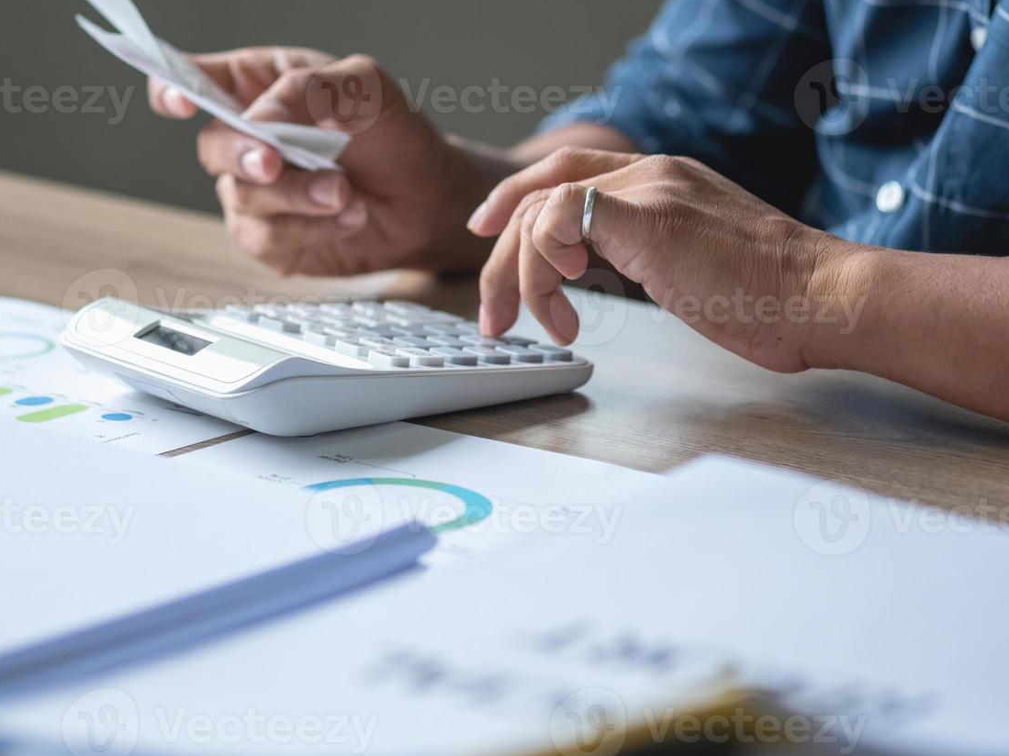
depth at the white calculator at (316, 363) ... 60 cm.
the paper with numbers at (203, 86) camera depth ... 79 cm.
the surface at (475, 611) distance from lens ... 46 cm.
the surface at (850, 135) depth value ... 93 cm.
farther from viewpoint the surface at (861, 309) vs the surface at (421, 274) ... The surface at (421, 274).
